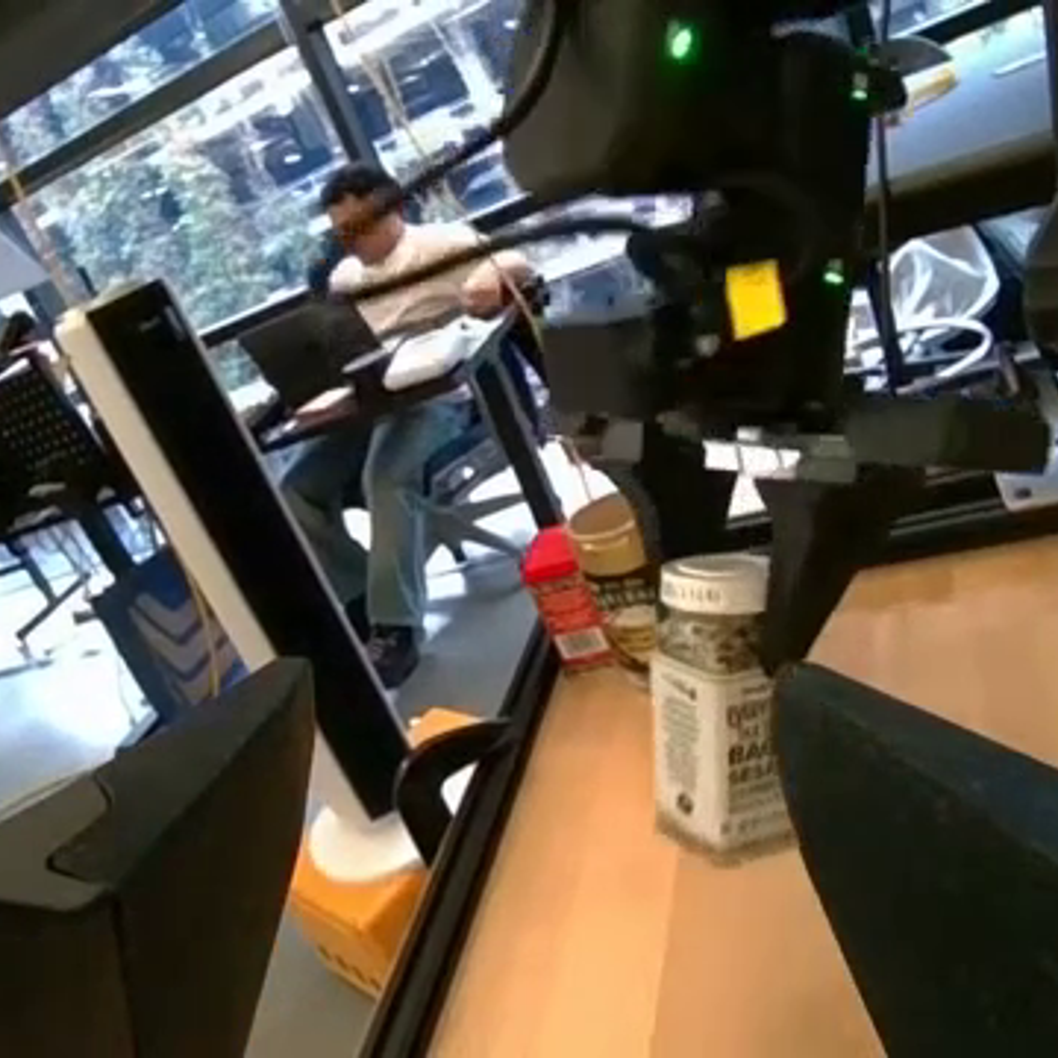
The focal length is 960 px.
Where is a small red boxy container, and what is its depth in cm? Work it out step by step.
Position in the image: (568, 606)
Opposite edges: (537, 539), (589, 664)
Apparent span = sqrt((589 - 537)**2 + (664 - 539)**2) = 135 px
Actual span ~ 8.6 cm
Distance = focal length * actual span / apparent span = 960 * 8.6 / 135 = 61.2 cm
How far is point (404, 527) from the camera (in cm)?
254.2
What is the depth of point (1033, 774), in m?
0.075
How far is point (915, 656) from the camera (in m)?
0.498
